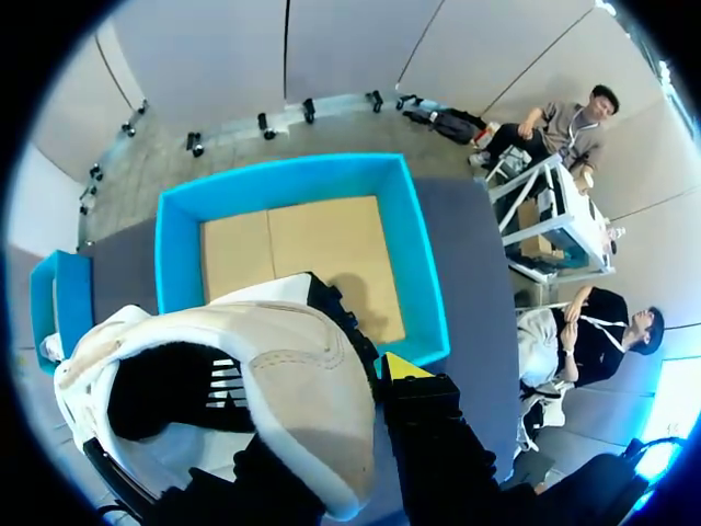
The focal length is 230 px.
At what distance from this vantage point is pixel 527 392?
2.954ft

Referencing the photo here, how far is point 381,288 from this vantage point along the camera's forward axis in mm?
418

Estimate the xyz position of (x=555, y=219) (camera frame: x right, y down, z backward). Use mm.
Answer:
(871, -229, -772)

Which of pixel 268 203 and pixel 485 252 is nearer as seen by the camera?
pixel 268 203

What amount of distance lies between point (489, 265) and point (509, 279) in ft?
0.269

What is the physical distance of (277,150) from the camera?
1207 millimetres

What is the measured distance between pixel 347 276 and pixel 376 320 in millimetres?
94

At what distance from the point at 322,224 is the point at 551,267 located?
1.621 metres

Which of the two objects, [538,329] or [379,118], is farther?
[379,118]

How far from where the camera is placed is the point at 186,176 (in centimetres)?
105.1

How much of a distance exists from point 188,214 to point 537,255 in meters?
1.426

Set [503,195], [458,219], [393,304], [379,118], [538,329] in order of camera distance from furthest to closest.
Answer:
1. [379,118]
2. [503,195]
3. [538,329]
4. [458,219]
5. [393,304]

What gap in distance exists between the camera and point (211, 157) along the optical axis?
1.107 metres

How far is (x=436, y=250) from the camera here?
1.529ft

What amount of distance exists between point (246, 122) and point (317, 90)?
20.66 inches

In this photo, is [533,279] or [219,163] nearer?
[219,163]

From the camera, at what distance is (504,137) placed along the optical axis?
1.187 m

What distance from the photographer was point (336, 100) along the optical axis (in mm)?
1363

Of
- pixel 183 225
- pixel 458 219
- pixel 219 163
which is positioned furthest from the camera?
pixel 219 163

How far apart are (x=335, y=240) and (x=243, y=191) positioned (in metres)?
0.184

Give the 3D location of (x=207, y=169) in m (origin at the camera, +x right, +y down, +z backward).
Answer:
(-0.983, -0.625, -1.091)

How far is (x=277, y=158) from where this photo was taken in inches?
47.22

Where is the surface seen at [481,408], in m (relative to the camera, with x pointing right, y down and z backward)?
(0.281, 0.336, -0.435)
